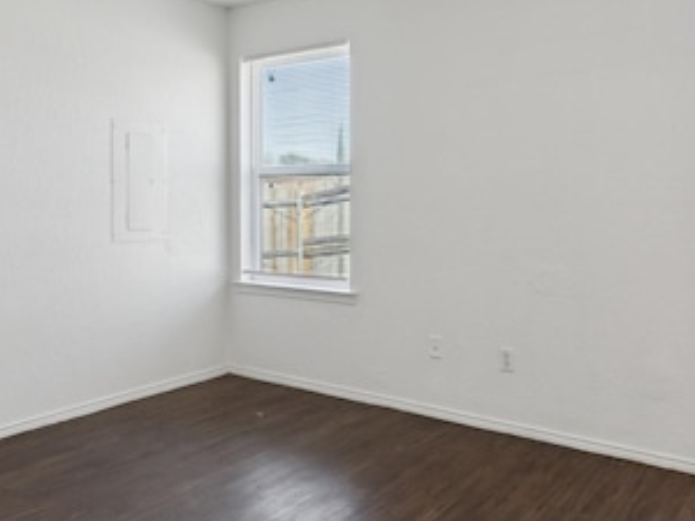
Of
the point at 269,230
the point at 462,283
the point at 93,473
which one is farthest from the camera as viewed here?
the point at 269,230

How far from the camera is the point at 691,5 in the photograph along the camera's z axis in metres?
3.14

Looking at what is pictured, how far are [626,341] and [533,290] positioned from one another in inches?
20.0

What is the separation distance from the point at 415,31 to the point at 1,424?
316 cm

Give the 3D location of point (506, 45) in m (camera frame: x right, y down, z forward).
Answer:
(0.85, -1.17, 3.67)

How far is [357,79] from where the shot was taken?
4.25 meters

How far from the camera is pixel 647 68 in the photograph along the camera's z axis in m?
3.28

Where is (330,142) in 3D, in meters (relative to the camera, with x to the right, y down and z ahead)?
(-0.12, -0.79, 4.54)

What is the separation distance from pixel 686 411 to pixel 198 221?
3.13 metres

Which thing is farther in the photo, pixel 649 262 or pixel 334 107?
pixel 334 107

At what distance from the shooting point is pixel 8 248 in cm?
367

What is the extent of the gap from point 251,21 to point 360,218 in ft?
5.43

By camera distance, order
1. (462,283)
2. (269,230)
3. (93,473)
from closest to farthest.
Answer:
1. (93,473)
2. (462,283)
3. (269,230)

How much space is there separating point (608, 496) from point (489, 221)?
4.81 ft

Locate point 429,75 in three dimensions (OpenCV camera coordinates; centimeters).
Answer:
(47, -109, 396)

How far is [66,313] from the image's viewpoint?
398 cm

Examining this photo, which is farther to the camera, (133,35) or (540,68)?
(133,35)

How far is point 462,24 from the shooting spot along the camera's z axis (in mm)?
3814

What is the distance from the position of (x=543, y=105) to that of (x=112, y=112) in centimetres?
252

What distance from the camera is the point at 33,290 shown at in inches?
150

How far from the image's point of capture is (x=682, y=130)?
3210 mm

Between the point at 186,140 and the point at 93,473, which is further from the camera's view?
the point at 186,140

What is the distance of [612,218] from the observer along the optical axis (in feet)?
11.2
